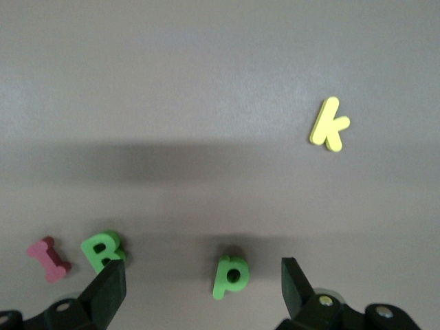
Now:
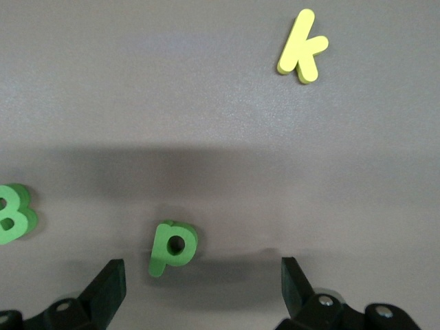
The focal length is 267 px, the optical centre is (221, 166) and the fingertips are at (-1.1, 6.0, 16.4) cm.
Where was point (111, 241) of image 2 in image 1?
[182, 272]
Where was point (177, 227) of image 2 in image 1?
[234, 262]
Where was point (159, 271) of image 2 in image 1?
[221, 295]
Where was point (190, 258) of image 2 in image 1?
[245, 284]
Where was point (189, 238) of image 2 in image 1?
[243, 270]
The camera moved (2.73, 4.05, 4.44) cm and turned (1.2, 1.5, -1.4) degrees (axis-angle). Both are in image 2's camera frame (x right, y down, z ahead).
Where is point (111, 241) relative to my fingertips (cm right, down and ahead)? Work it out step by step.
In image 1: (182, 272)
Lens distortion: small
Corrected for the turn = (182, 272) rotated by (-1.2, -1.5, 1.4) degrees = (172, 278)
Disparity in x = 172 - 111 = 61 px
Pixels from centre = 172 - 221 = -49 px
Depth = (focal length * move right - pixels from centre * move ahead) / disparity = (267 * 2.73 - (-49) * 4.44) / 61 = (728.91 - (-217.56)) / 61 = 946.47 / 61 = 15.5 cm
Right of the camera = (x - centre x) * depth / focal length = (111 - 221) * 15.5 / 267 = -6.4 cm
Down from the camera = (y - centre y) * depth / focal length = (241 - 166) * 15.5 / 267 = 4.4 cm
From the fingertips = (right, down, depth) - fingertips = (-6.4, 4.4, 15.5) - (-1.1, 6.0, 16.4) = (-5.3, -1.6, -0.9) cm
Between the fingers? no
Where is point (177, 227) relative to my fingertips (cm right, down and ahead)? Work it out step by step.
In image 1: (234, 262)
Lens distortion: small
Corrected for the turn = (234, 262) rotated by (-1.2, -1.5, 1.4) degrees = (225, 268)
Disparity in x = 225 - 177 = 48 px
Pixels from centre = 225 - 221 = 4 px
Depth = (focal length * move right - pixels from centre * move ahead) / disparity = (267 * 2.73 - 4 * 4.44) / 48 = (728.91 - 17.76) / 48 = 711.15 / 48 = 14.8 cm
Right of the camera = (x - centre x) * depth / focal length = (177 - 221) * 14.8 / 267 = -2.4 cm
Down from the camera = (y - centre y) * depth / focal length = (227 - 166) * 14.8 / 267 = 3.4 cm
From the fingertips = (right, down, depth) - fingertips = (-2.4, 3.4, 14.8) - (-1.1, 6.0, 16.4) = (-1.3, -2.6, -1.6) cm
Between the fingers? no
